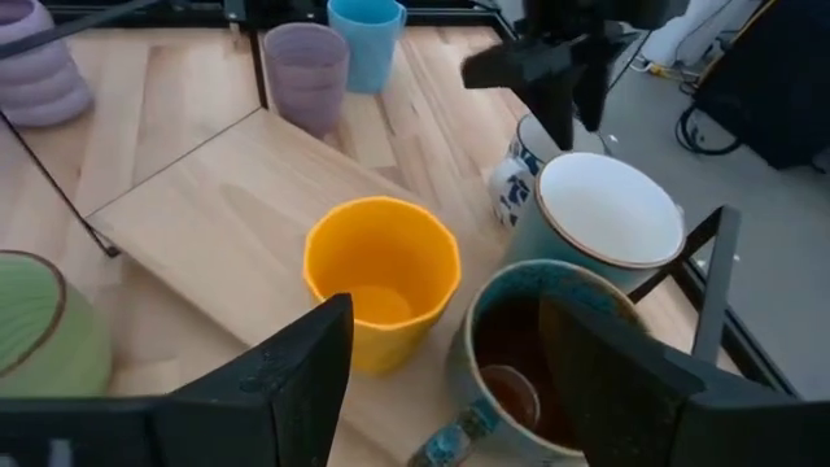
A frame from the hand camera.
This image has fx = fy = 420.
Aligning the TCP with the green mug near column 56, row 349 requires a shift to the left.
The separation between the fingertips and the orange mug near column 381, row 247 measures 17.9 centimetres.
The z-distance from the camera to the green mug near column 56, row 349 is 23.1 centimetres.
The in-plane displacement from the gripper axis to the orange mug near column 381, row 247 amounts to 3.1 centimetres left and 5.1 centimetres down.
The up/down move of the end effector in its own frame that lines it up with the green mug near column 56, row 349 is 8.4 centimetres down.
